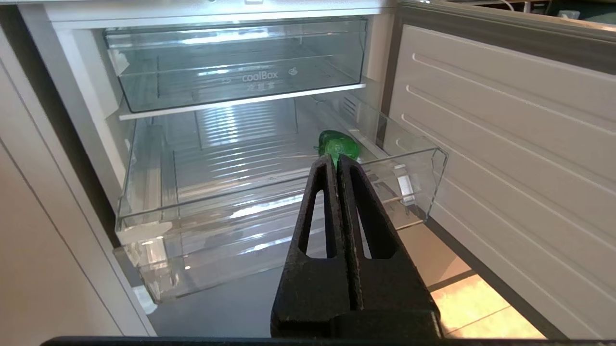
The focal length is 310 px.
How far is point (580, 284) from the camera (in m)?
0.35
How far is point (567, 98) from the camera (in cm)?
32.3
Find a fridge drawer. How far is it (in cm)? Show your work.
Position in the image: (185, 65)
Opposite edges: (114, 70), (363, 56)
Apparent size = √((363 - 114)² + (70 - 56)²) = 249 px
Real size ≈ 43.4 cm
Depth = focal length · real size / apparent size = 310 · 43.4 / 249 = 54.0 cm
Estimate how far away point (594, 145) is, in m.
0.31
